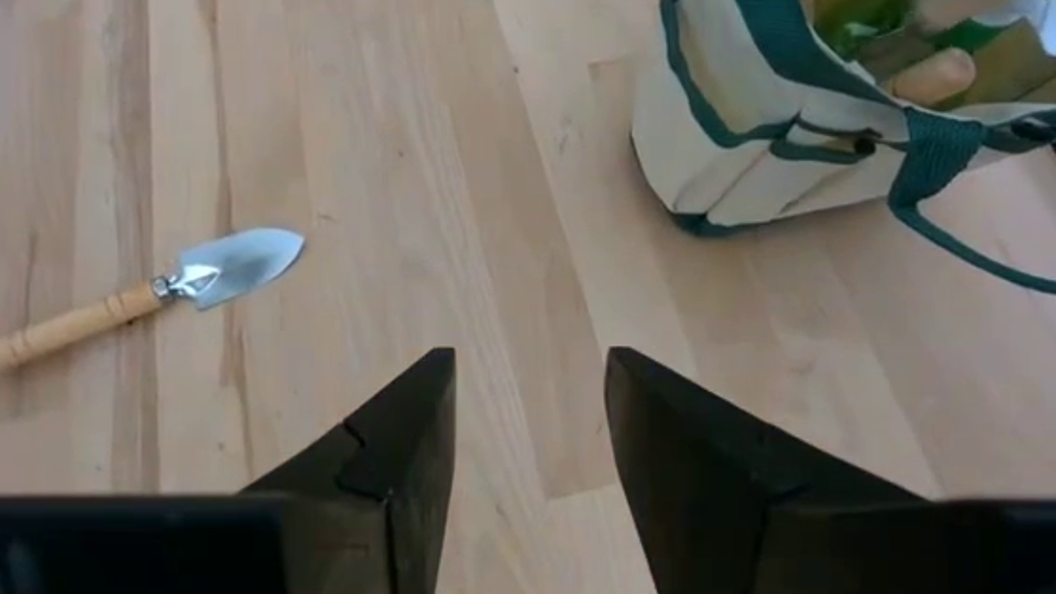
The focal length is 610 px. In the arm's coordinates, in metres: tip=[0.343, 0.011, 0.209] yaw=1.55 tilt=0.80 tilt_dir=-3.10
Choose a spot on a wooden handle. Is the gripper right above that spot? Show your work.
Wooden handle: pixel (38, 339)
Spot straight below the gripper: (520, 483)
Gap right in the image ≈ -0.250 m
Gap up in the image ≈ 0.070 m
Image right, in the arm's axes = (cos(yaw), sin(yaw)) = (cos(1.55), sin(1.55)) = (0.021, 1.000)
Image up, in the arm's axes = (-sin(yaw), cos(yaw)) = (-1.000, 0.021)
Move = gap right × image right + gap up × image up = -0.250 × (0.021, 1.000) + 0.070 × (-1.000, 0.021) = (-0.075, -0.249) m
New position = tip + move = (0.343, 0.011) + (-0.075, -0.249) = (0.268, -0.238) m
Length of the move = √((-0.075)² + (-0.249)²) = 0.260 m
Lined up (within 0.02 m)? 0.260 ≥ 0.02, so no
